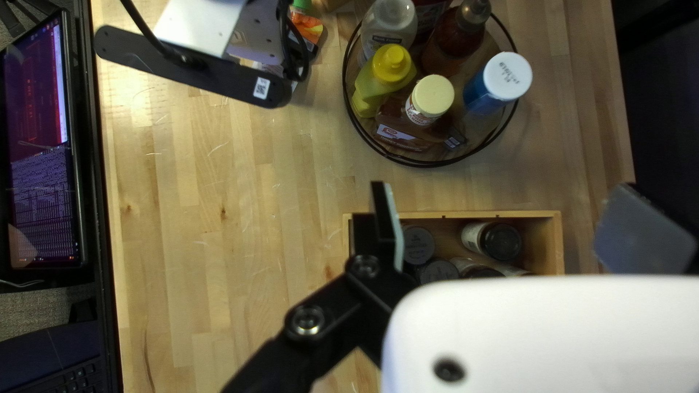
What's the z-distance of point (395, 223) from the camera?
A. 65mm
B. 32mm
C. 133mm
C
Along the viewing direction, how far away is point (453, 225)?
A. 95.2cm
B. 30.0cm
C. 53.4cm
C
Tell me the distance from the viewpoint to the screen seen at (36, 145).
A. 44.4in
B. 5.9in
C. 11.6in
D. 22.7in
D
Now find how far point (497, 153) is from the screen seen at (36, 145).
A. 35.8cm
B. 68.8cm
B
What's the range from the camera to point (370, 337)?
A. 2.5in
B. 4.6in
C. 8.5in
B
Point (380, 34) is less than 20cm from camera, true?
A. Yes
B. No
B
